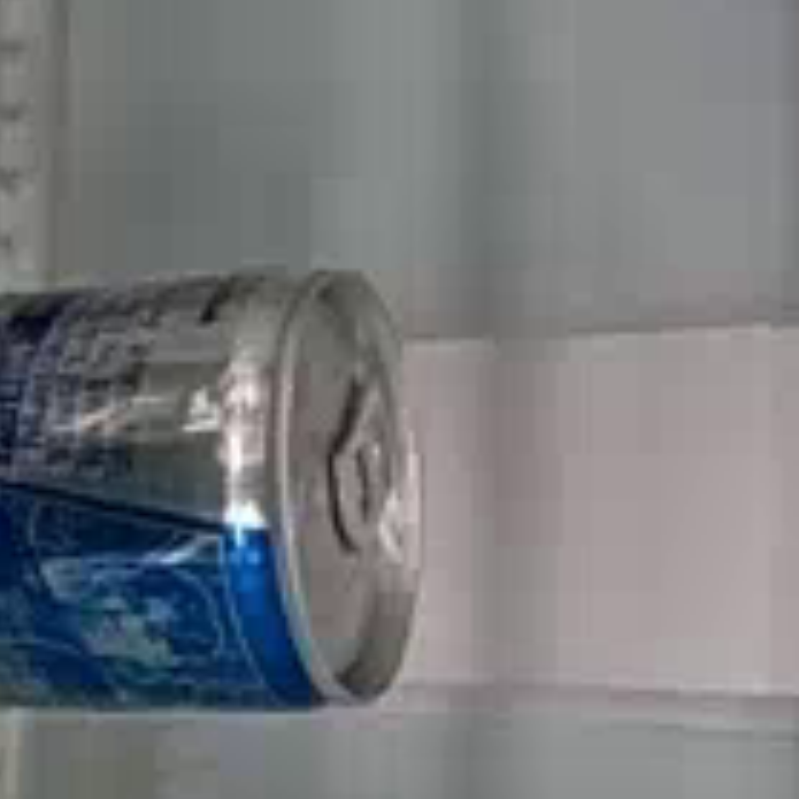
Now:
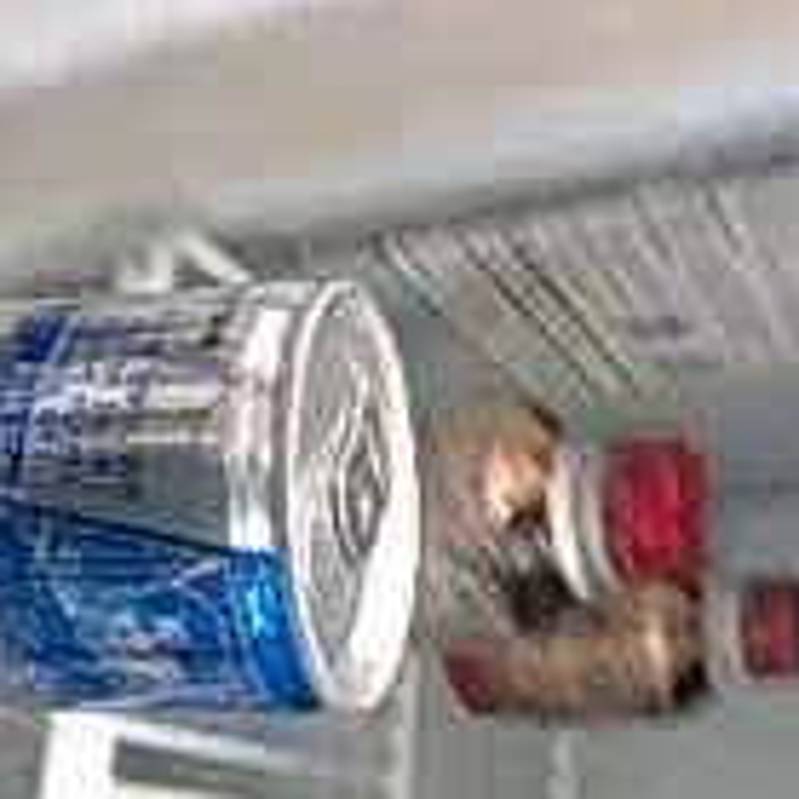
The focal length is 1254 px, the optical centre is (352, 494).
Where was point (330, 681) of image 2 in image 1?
moved
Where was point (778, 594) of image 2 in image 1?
out of view
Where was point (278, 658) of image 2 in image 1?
moved
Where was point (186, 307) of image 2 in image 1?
moved
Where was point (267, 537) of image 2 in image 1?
moved
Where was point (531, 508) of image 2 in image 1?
out of view
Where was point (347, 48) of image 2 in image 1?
out of view
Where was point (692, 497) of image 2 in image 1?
out of view
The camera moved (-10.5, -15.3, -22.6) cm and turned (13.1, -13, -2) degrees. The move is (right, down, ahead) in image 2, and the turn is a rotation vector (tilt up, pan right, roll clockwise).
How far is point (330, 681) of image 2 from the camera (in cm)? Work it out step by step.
Match in image 1: it moved, so can't triangulate
Estimated depth ≈ 13.5 cm
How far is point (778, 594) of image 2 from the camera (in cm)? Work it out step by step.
Match in image 1: out of view, so can't triangulate
Estimated depth ≈ 42.9 cm
